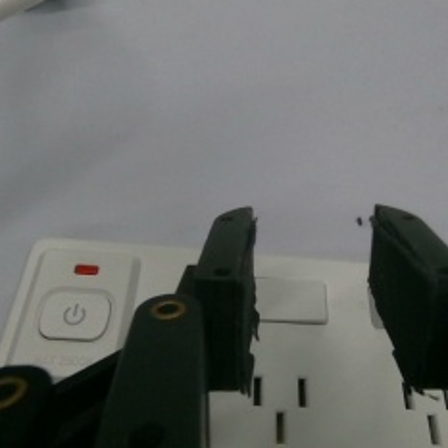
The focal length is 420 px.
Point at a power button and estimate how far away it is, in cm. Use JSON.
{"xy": [75, 316], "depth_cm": 11.5}
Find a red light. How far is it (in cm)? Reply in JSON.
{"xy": [83, 270], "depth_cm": 12.3}
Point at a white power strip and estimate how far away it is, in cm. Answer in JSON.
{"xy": [329, 402], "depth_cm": 11.7}
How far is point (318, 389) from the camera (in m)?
0.118
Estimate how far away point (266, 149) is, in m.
0.192
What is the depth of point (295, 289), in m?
0.132
